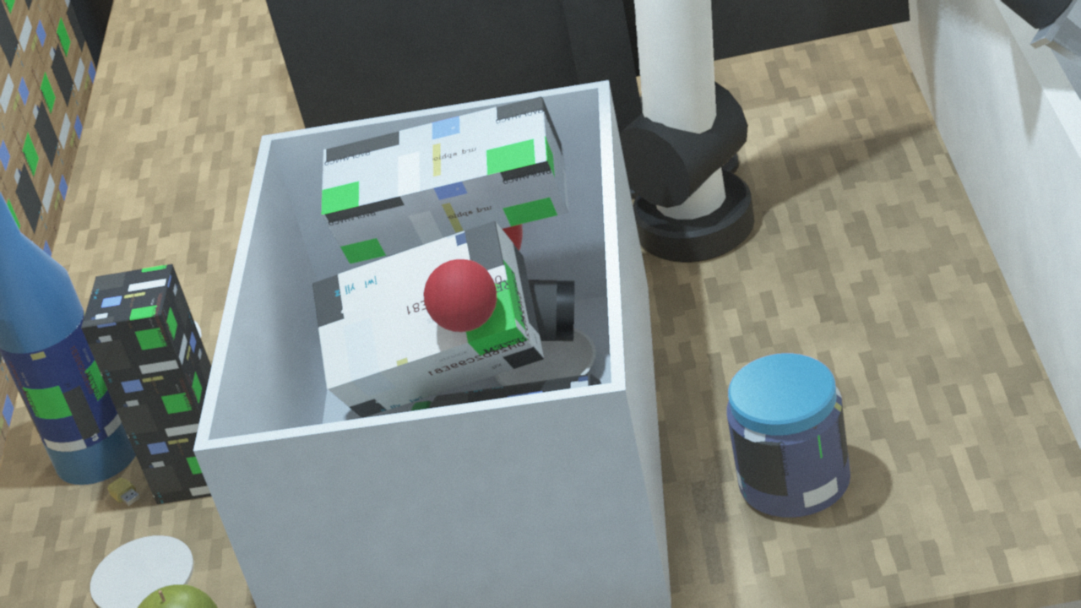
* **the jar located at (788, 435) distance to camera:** 1.39 metres
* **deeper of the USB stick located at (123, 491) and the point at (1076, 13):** the point at (1076, 13)
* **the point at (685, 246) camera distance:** 1.71 metres
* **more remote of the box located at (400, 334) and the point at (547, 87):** the point at (547, 87)
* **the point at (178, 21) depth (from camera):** 2.30 metres
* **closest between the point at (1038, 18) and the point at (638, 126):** the point at (1038, 18)
